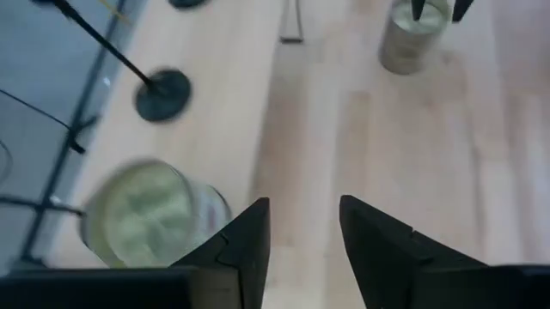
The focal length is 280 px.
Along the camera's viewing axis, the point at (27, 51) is 1816 millimetres out.
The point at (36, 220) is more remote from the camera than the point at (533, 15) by 992 millimetres.
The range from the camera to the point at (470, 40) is 439 millimetres.
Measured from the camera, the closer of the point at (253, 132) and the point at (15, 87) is the point at (253, 132).
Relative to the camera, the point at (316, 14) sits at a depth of 505 millimetres.
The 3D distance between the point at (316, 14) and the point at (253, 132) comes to 335 millimetres.
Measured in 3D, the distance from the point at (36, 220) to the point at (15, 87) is 911 millimetres.
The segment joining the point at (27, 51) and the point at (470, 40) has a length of 2447 millimetres.
